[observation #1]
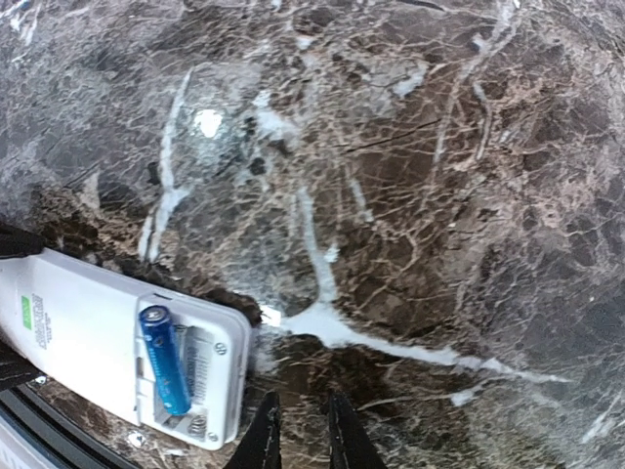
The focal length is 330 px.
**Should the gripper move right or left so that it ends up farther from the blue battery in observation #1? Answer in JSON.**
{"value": "right"}

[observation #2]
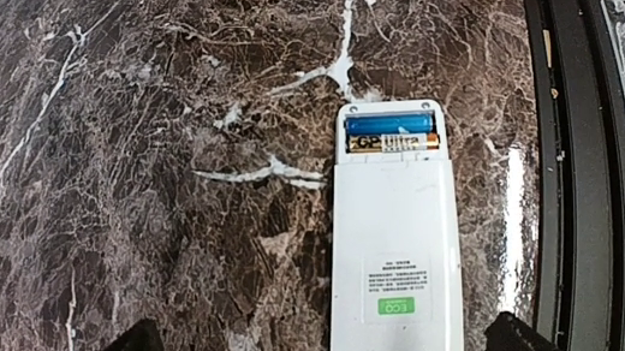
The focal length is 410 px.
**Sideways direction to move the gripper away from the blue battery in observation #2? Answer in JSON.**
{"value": "left"}

